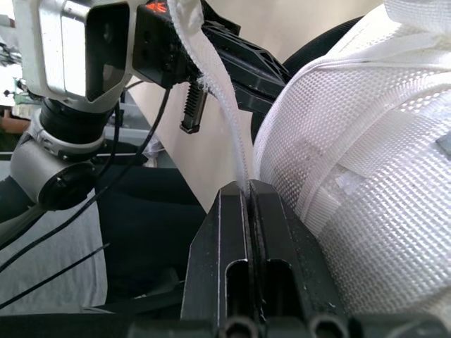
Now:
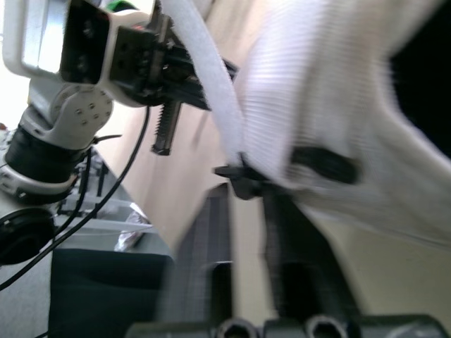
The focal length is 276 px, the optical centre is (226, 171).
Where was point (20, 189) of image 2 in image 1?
[61, 151]
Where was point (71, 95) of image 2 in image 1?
hidden
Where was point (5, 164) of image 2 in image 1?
[42, 129]
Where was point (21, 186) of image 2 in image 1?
[62, 149]
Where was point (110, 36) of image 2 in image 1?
[133, 24]
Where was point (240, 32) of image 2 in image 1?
out of view
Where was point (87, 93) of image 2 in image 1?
hidden
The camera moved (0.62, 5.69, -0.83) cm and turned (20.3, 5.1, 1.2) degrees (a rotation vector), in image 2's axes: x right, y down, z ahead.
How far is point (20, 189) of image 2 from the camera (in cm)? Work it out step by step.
Same point in image 1: (61, 151)
Lens distortion: small
Corrected for the turn = (61, 151) rotated by (-20.3, -5.1, -1.2) degrees = (18, 257)
Disparity in y = 257 - 189 = 68 px
Pixels from centre = 257 - 171 = 86 px
Depth = (focal length * move down - pixels from centre * move ahead) / disparity = (276 * 5.69 - 86 * (-0.83)) / 68 = (1570.44 - (-71.38)) / 68 = 1641.82 / 68 = 24.1 cm
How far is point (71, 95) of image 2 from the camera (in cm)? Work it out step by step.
Same point in image 1: hidden, so can't triangulate
Depth ~ 21.4 cm
